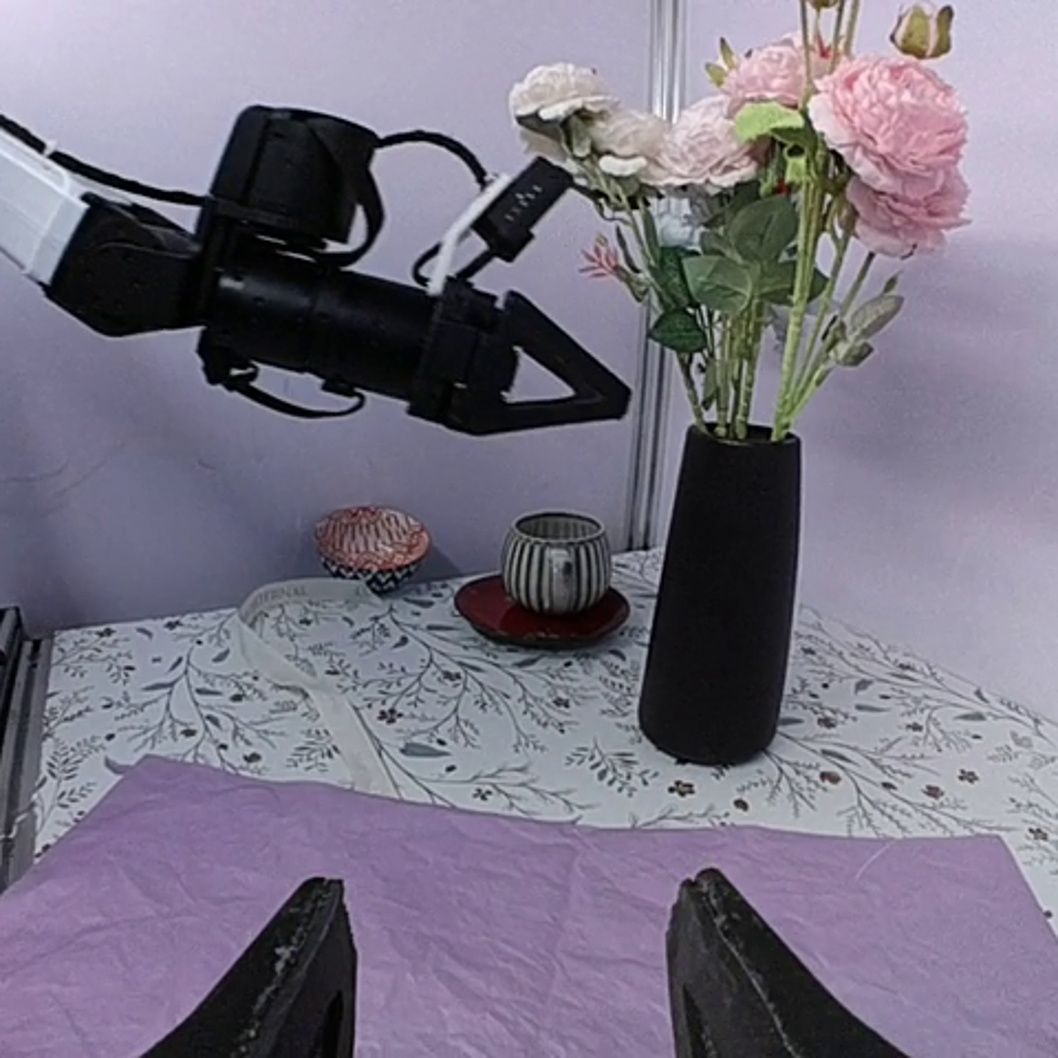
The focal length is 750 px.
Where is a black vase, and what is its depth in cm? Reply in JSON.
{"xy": [721, 633], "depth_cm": 44.1}
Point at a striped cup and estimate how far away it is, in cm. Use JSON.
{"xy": [554, 552], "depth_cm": 63.7}
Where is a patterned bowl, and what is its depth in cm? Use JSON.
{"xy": [373, 545], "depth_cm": 73.7}
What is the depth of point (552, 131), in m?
0.44
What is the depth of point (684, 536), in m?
0.45
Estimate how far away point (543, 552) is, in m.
0.64
